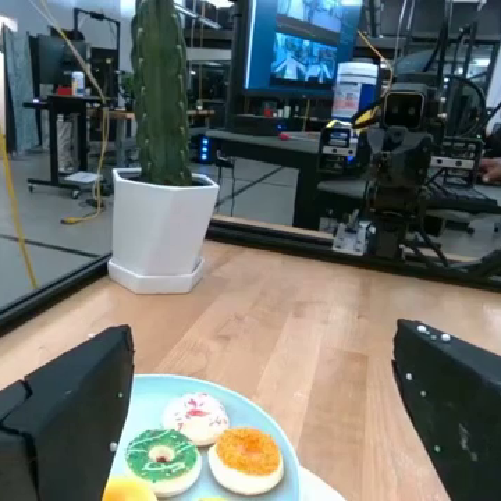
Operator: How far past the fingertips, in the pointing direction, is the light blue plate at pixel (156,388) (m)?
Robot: 0.210 metres
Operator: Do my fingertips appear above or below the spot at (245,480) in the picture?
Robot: above
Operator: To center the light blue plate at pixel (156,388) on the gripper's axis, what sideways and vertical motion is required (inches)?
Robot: 2.4 inches left, 6.7 inches down
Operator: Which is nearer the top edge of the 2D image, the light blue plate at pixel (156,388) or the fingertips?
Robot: the fingertips
